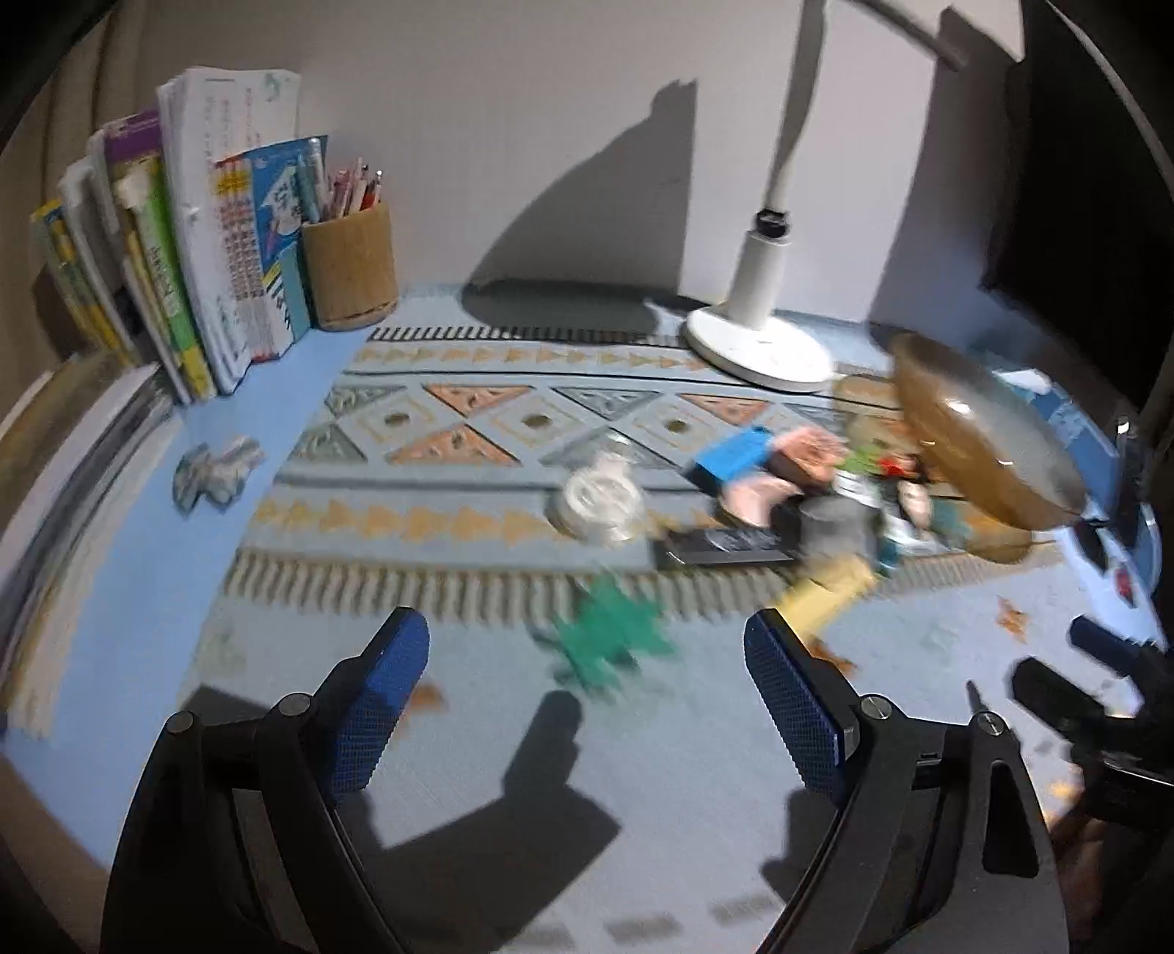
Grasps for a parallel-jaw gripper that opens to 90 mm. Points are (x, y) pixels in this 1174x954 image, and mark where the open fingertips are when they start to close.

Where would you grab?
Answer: [[564, 476], [653, 529]]

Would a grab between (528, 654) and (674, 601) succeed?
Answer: Yes

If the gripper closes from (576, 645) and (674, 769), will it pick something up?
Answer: No

